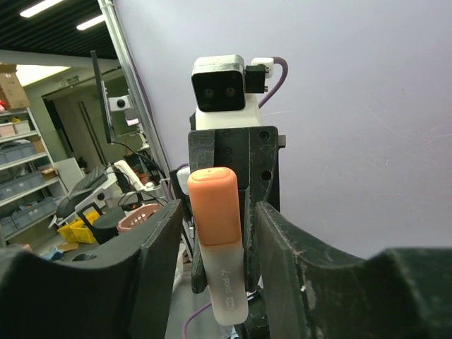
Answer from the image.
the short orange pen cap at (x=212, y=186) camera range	132 mm
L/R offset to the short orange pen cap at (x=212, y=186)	left 2 mm
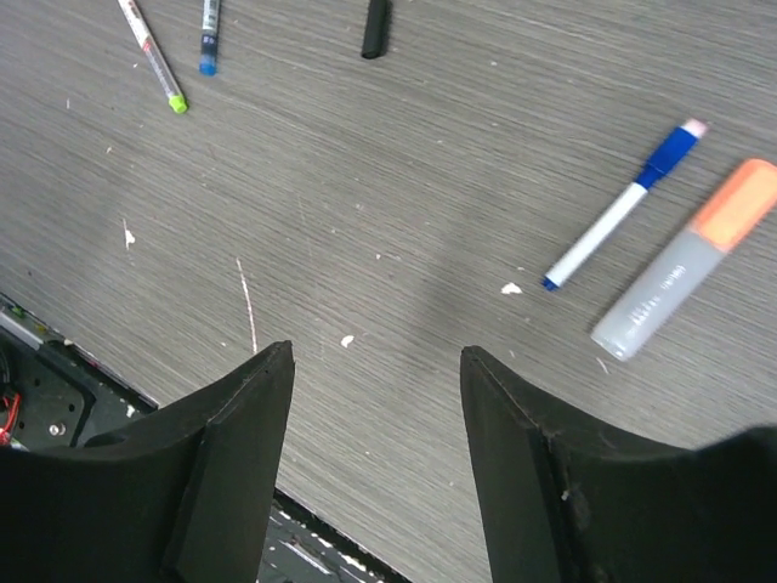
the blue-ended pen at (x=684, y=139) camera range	237 mm
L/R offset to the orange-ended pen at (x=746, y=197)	right 177 mm
